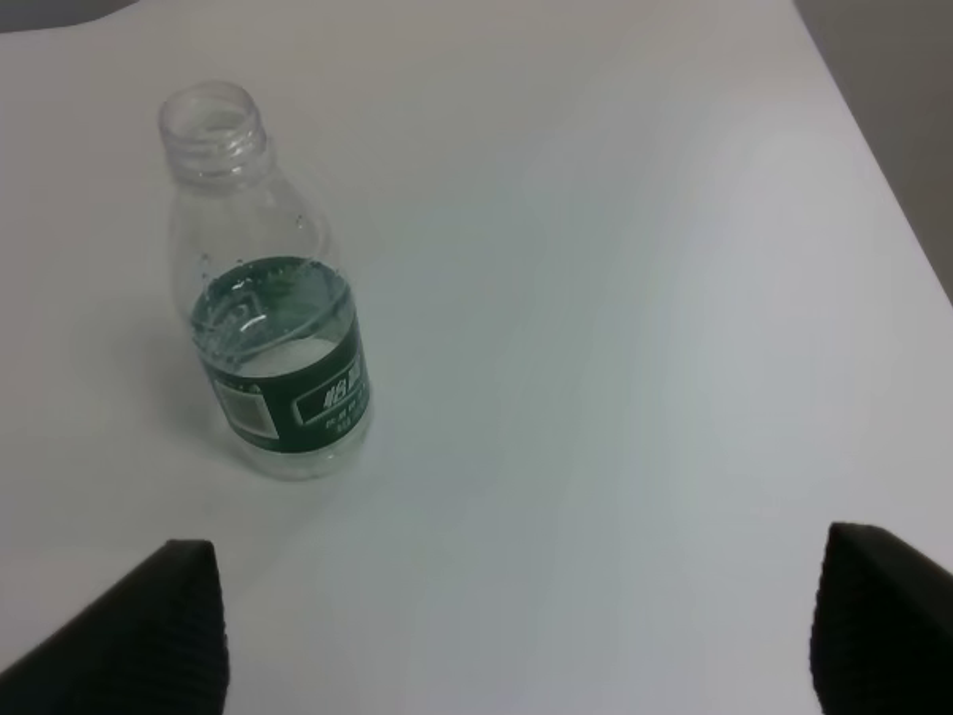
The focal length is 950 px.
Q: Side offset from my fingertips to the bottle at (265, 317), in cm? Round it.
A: 8 cm to the left
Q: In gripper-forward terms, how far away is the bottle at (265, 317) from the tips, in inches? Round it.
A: 8 in
